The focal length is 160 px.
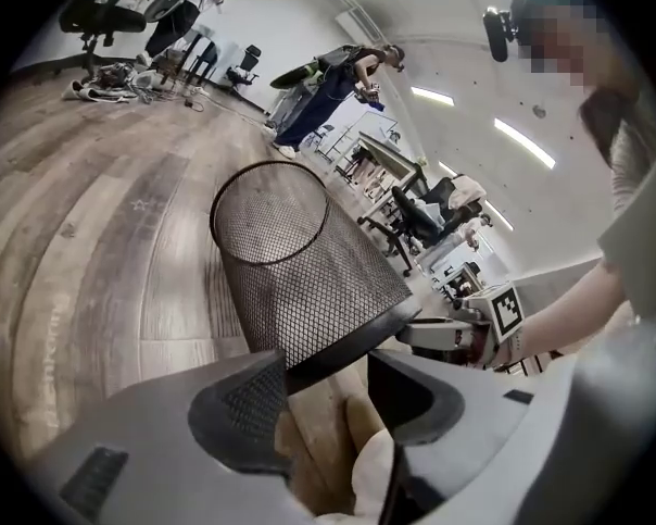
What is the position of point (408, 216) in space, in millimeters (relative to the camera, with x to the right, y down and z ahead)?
(646, -367, 1212)

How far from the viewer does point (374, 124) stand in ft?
12.710

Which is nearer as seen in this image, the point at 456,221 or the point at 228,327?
the point at 228,327

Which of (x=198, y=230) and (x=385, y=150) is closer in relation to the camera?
(x=198, y=230)

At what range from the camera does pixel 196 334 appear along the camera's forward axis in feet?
0.628

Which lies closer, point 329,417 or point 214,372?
point 214,372

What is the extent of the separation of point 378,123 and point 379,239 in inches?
177.98

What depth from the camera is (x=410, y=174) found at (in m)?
1.381

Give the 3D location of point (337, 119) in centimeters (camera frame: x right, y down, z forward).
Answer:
(26.0, -405.1, 377.4)

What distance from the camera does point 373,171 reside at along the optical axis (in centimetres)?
353.6

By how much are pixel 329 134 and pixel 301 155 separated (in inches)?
125.79

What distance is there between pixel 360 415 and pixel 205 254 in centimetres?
44.6

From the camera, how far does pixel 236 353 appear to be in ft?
0.708

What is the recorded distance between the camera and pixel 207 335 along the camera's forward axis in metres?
0.204

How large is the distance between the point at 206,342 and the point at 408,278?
174.8 centimetres

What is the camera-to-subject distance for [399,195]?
4.094 feet

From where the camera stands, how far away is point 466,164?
13.894 feet
